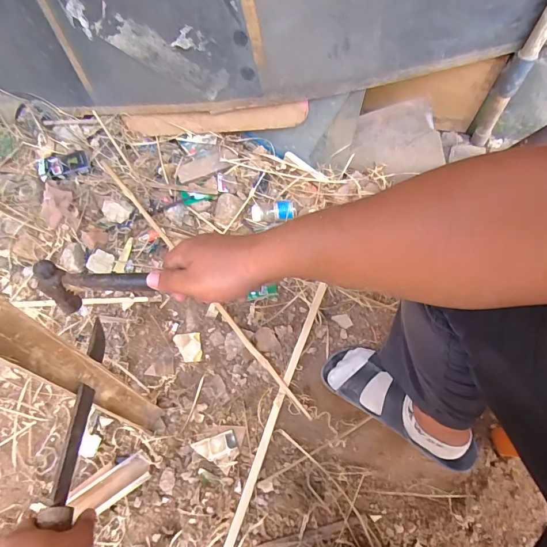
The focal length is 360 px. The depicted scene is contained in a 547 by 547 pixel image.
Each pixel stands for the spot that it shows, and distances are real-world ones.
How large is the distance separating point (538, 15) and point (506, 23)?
2.05 inches

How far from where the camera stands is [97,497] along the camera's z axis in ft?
1.896

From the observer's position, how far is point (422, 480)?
59.3 cm

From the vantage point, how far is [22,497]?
61.0cm

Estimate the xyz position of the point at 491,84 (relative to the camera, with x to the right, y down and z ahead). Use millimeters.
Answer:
(460, -399, 769)

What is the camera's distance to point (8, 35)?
0.798m

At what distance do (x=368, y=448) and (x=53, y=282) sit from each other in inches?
21.32

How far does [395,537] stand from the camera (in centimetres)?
54.3

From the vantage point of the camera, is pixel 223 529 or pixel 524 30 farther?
pixel 524 30

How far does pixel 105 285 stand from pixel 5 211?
612 millimetres

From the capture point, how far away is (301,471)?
0.590m

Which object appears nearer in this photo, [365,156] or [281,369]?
[281,369]

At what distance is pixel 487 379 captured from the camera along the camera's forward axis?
0.342 metres

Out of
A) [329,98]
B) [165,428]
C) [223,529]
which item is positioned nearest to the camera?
[223,529]

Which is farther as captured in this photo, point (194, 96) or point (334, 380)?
point (194, 96)

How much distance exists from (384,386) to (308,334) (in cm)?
15.8

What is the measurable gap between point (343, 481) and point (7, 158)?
102.6cm

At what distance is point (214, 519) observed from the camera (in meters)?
0.561

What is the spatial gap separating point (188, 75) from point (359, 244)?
63.6 centimetres

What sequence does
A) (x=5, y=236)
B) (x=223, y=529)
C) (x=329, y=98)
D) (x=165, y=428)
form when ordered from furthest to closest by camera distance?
(x=5, y=236) > (x=329, y=98) > (x=165, y=428) > (x=223, y=529)

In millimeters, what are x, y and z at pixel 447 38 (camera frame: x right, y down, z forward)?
(307, -415, 645)

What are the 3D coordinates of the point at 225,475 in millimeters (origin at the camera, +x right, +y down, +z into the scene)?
(-78, 327, 591)

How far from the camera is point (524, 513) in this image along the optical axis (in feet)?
1.868
